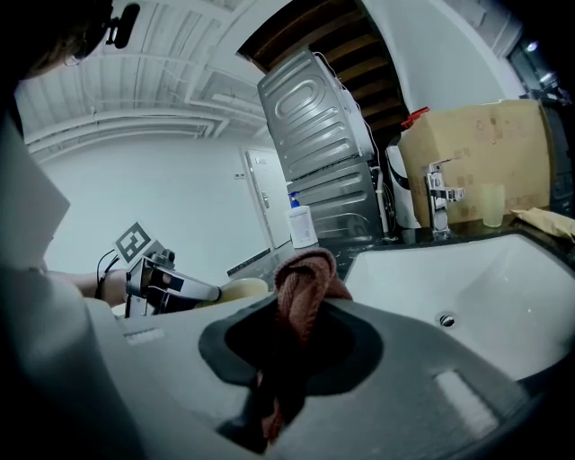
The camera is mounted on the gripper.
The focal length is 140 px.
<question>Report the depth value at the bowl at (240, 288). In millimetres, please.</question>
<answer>212mm</answer>
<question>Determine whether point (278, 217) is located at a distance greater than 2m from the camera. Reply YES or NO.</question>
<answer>YES</answer>
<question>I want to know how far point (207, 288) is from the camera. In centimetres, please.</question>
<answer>18.1cm</answer>
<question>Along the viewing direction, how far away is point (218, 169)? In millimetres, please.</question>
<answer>1971mm</answer>
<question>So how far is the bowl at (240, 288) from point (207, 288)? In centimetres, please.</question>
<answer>5.4cm</answer>
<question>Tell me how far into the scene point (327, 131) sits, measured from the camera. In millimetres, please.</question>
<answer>613mm</answer>
